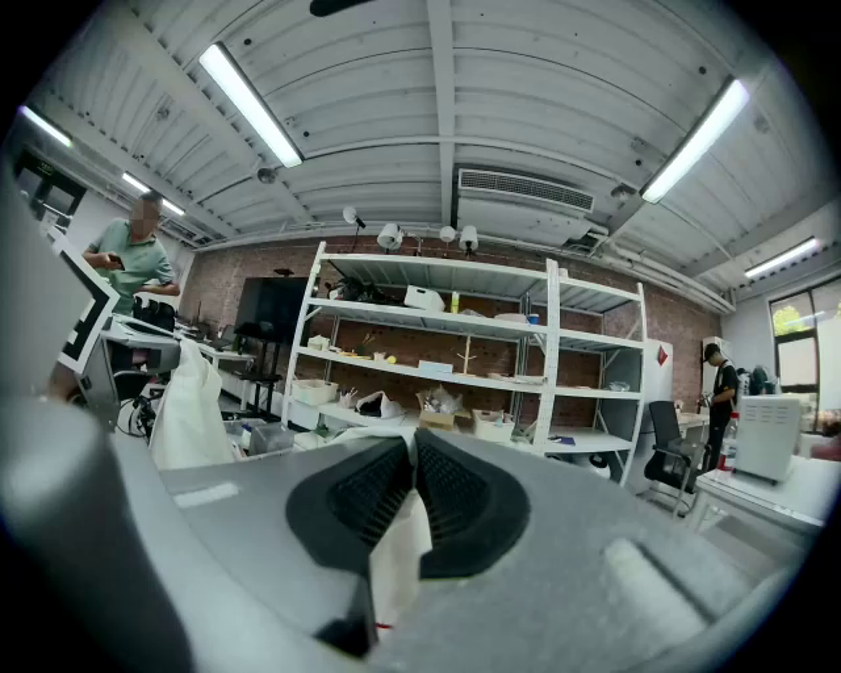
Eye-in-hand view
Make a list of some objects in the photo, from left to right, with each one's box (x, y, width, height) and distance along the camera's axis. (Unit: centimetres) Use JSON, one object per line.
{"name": "black television", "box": [235, 277, 72, 67], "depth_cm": 179.9}
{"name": "white storage box", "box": [292, 380, 46, 26], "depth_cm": 132.5}
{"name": "white metal shelf", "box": [297, 347, 248, 47], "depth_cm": 127.5}
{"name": "white metal shelf", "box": [309, 298, 239, 42], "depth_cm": 163.8}
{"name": "white metal shelf", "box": [321, 254, 227, 47], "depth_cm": 168.0}
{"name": "white storage box", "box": [405, 285, 40, 27], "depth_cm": 143.3}
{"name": "white air conditioner", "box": [459, 168, 135, 49], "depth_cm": 139.8}
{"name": "white storage box", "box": [473, 409, 42, 33], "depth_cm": 119.4}
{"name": "white metal shelf", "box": [558, 329, 86, 23], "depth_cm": 138.1}
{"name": "white metal shelf", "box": [560, 277, 81, 36], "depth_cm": 147.8}

